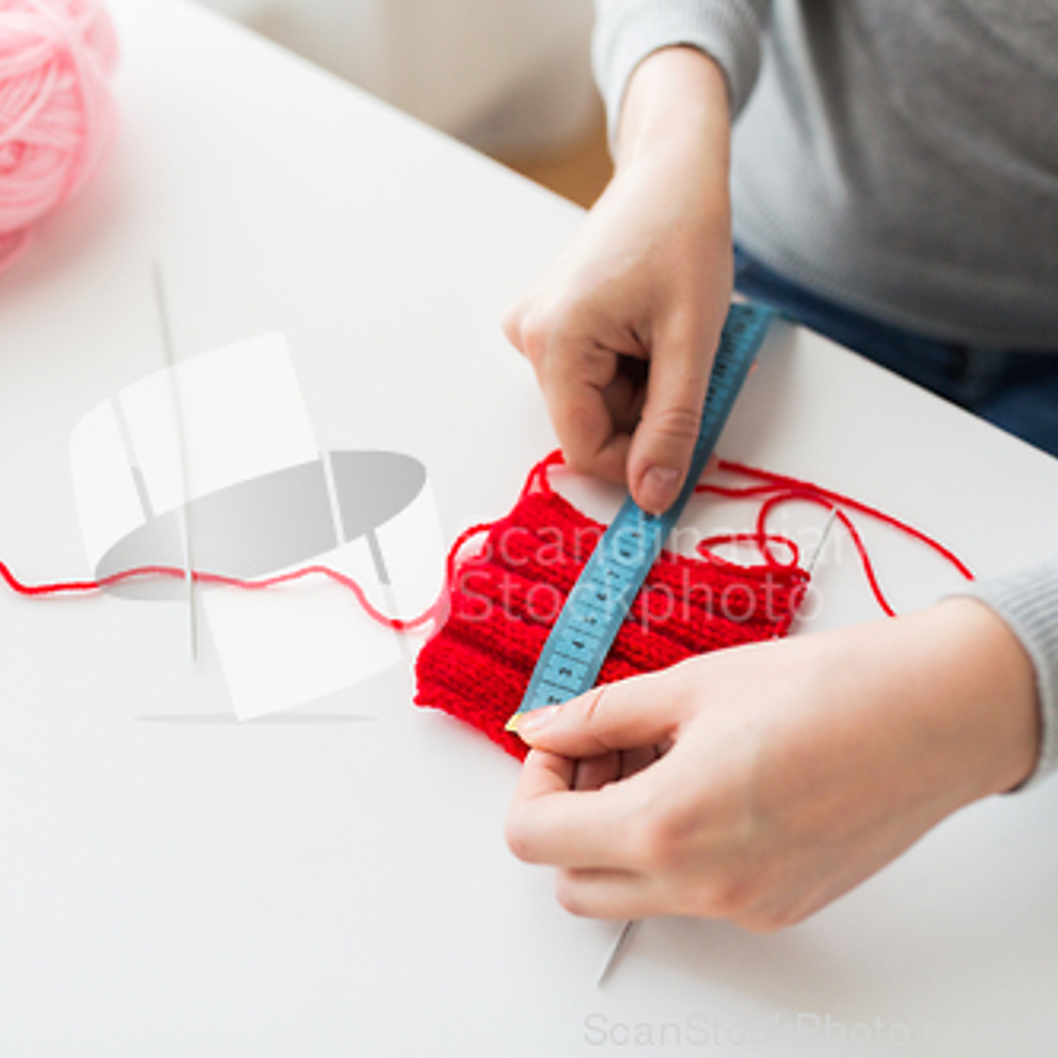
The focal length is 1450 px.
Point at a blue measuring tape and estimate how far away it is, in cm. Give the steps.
Location: (637, 538)
Edge pixels: (513, 729), (767, 309)
Size in the image = sqrt((767 - 513)^2 + (729 - 309)^2) = 491 px
Actual size: about 14.5 cm
Distance from the camera = focal length * actual size / size in the image = 1450 * 14.5 / 491 = 42.8 cm
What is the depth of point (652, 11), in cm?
50.4
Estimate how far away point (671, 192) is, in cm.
45.4
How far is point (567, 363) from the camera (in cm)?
44.6
